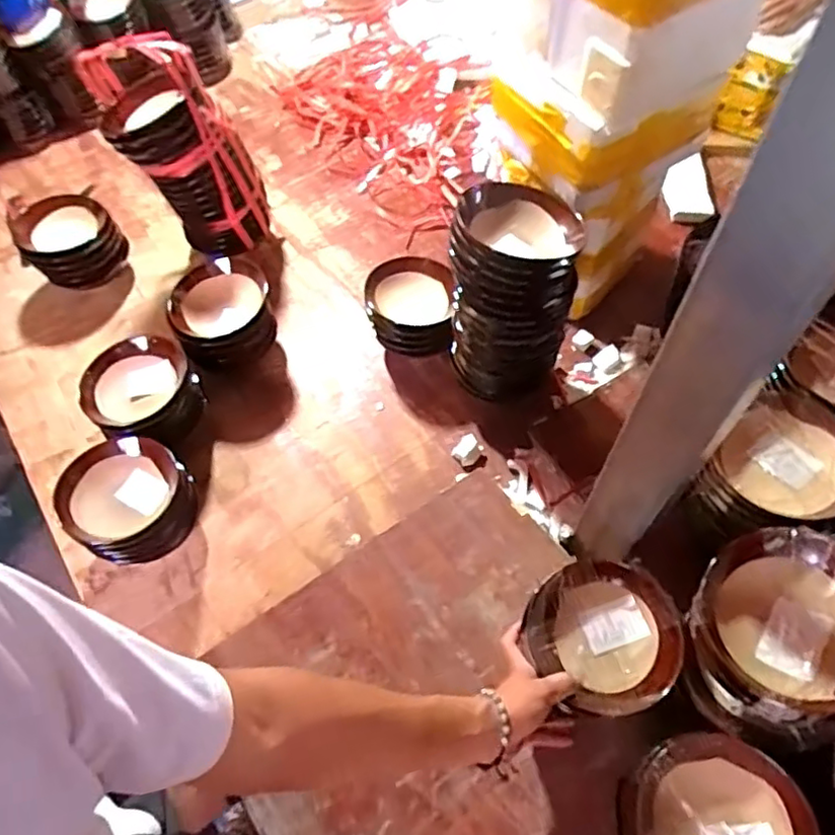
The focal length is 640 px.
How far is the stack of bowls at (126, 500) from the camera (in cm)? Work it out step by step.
Endpoints: (52, 500), (200, 500)
Real span ≈ 21.2 cm
Span in pixels = 200 - 52 = 148 px
Distance = focal length * real span / span in pixels = 640 * 21.2 / 148 = 91.7 cm
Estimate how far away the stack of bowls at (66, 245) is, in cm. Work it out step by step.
Endpoints: (13, 241), (128, 241)
Real span ≈ 21.9 cm
Span in pixels = 128 - 13 = 115 px
Distance = focal length * real span / span in pixels = 640 * 21.9 / 115 = 121.9 cm
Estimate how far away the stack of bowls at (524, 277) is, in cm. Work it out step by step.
Endpoints: (523, 184), (495, 401)
Real span ≈ 31.6 cm
Span in pixels = sqrt((523 - 495)^2 + (401 - 184)^2) = 219 px
Distance = focal length * real span / span in pixels = 640 * 31.6 / 219 = 92.3 cm
